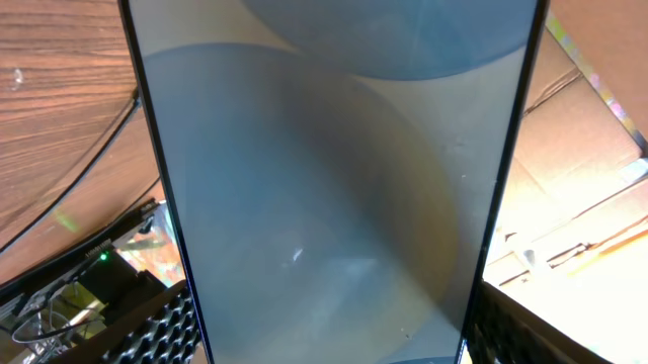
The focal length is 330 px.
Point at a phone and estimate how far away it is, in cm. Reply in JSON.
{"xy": [334, 105], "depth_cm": 6.7}
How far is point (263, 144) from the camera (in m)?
0.070
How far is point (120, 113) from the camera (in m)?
0.279
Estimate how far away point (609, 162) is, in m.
0.807
